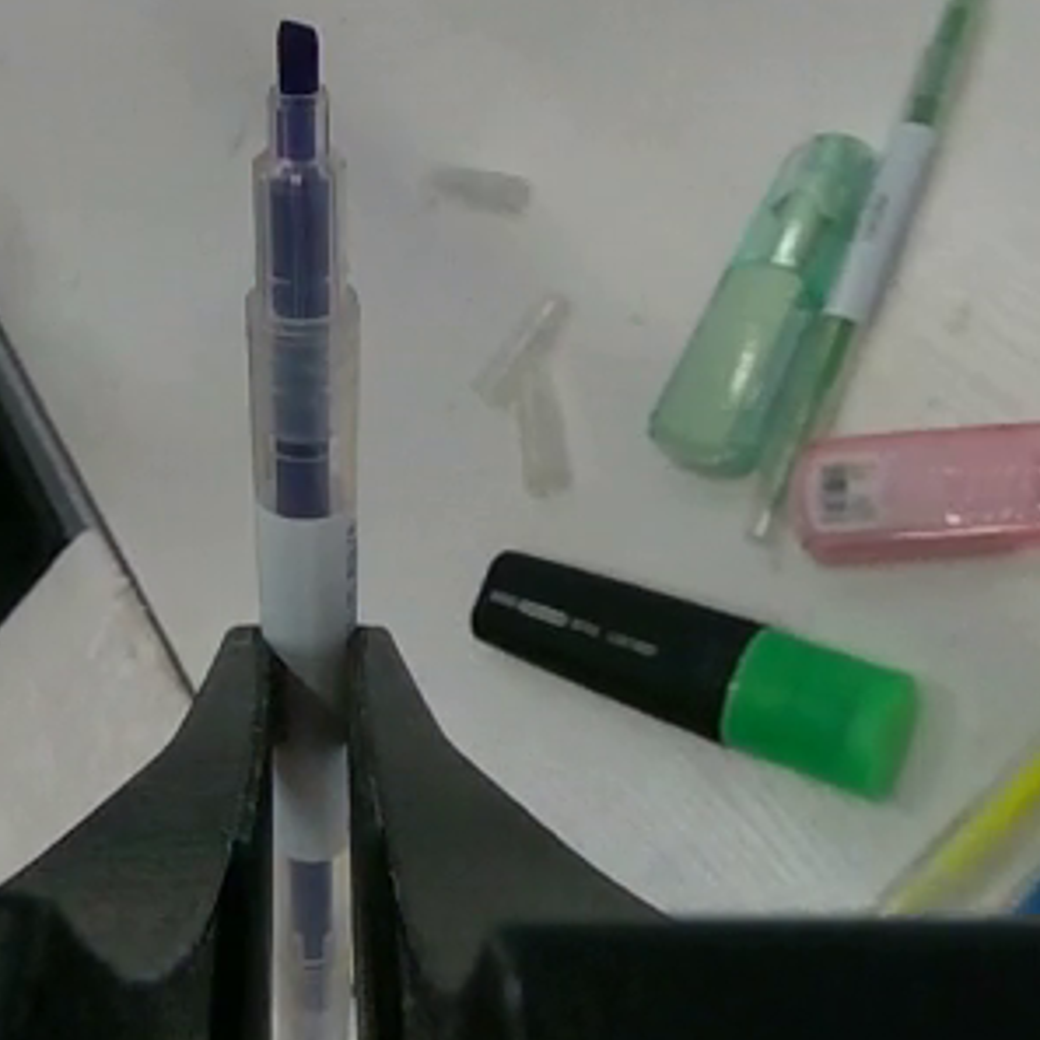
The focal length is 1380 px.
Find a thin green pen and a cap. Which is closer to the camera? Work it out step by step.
Thin green pen: at (807, 404), depth ≈ 30.7 cm
Cap: at (831, 716), depth ≈ 27.1 cm
Comparison: 27.1 < 30.7
Closer to the camera: cap
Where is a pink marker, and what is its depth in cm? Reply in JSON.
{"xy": [971, 488], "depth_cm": 27.6}
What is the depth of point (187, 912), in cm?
7.5
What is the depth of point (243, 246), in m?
0.456
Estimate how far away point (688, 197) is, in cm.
35.3
